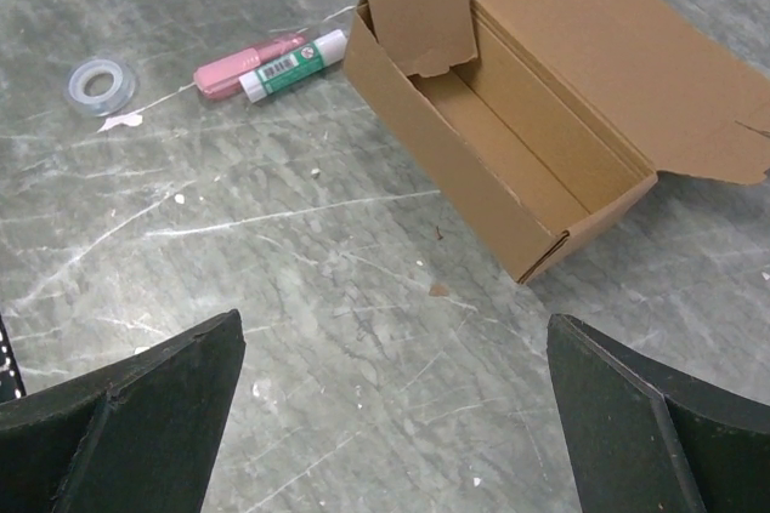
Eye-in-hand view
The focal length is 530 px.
Input: Farther from the gripper's fingertips: the green glue stick near (x=317, y=53) or the paper box near (x=550, y=90)?
Output: green glue stick
Input: State which way the tape roll near (x=100, y=104) must move sideways for it to be horizontally centred in the photo.
Output: right
